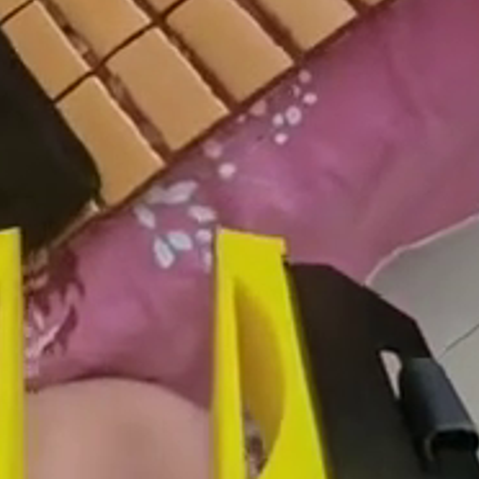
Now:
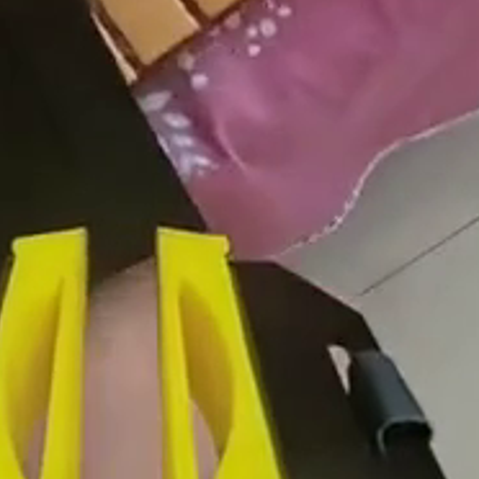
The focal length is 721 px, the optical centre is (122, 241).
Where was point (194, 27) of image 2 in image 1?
[222, 112]
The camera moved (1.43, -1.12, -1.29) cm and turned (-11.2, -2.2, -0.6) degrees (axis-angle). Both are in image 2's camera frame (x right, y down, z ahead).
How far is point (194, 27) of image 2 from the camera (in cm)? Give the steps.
In image 1: (222, 112)
Lens distortion: too large to triangulate
Depth by eye ≈ 18.1 cm
